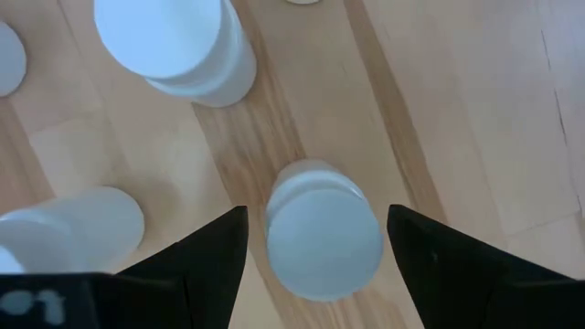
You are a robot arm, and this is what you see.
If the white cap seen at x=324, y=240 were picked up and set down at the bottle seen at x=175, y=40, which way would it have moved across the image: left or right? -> left
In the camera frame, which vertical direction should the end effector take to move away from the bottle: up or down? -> down
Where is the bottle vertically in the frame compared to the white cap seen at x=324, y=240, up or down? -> up
